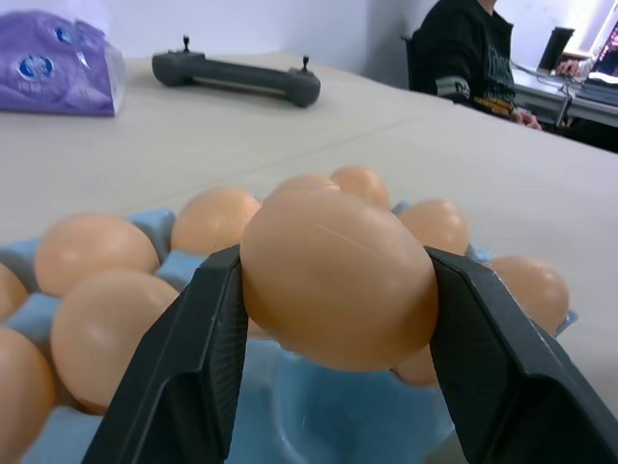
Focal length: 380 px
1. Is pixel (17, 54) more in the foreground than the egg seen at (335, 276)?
no
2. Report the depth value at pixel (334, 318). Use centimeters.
roughly 8 cm
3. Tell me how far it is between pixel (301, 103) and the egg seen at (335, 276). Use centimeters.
roughly 47 cm
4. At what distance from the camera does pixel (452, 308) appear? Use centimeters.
roughly 8 cm
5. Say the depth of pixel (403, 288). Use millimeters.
roughly 80 mm
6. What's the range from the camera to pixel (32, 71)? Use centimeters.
roughly 35 cm
